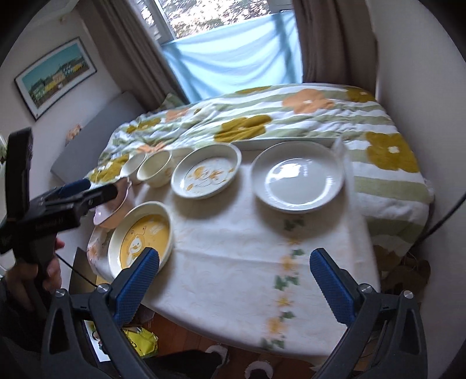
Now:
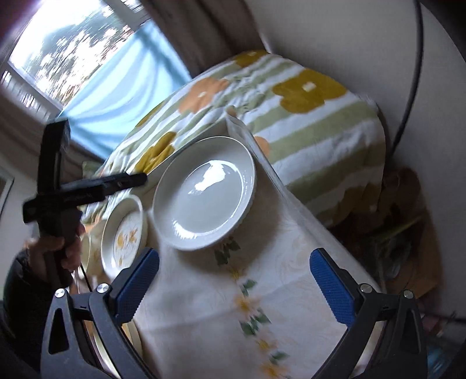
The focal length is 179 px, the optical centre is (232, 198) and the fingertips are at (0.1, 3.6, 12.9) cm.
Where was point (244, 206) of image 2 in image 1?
[321, 203]
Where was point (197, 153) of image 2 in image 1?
[301, 148]
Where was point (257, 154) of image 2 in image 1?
[347, 176]
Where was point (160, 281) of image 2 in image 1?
[225, 218]
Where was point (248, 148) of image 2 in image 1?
[343, 168]
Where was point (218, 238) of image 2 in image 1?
[294, 210]
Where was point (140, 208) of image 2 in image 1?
[239, 158]
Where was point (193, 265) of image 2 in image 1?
[263, 219]
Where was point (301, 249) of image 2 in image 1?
[341, 248]
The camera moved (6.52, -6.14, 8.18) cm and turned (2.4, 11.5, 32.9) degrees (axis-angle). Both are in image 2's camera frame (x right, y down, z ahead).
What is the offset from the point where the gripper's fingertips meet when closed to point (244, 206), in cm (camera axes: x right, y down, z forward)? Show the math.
Match in image 1: (321, 203)
Lens distortion: too large to triangulate
Depth by eye ≈ 21.3 cm
Right of the camera = (x − centre x) × depth / focal length = (244 − 232) × 21.3 / 179 = 1.4 cm
Down from the camera = (y − centre y) × depth / focal length = (206 − 198) × 21.3 / 179 = 1.0 cm
From the fingertips = (right, down, depth) − fingertips = (1.4, 1.0, 21.3) − (0.1, 3.6, 12.9) = (1.3, -2.6, 8.4) cm
If I closed now, would that point be between the fingertips? no
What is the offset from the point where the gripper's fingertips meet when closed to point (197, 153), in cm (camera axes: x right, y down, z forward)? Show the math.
Match in image 1: (301, 148)
Lens distortion: too large to triangulate
Depth by eye ≈ 31.0 cm
Right of the camera ≈ -6.4 cm
Down from the camera ≈ -8.1 cm
From the fingertips = (right, down, depth) − fingertips = (-6.4, -8.1, 31.0) − (0.1, 3.6, 12.9) = (-6.5, -11.7, 18.1) cm
If I closed now, would that point be between the fingertips? no
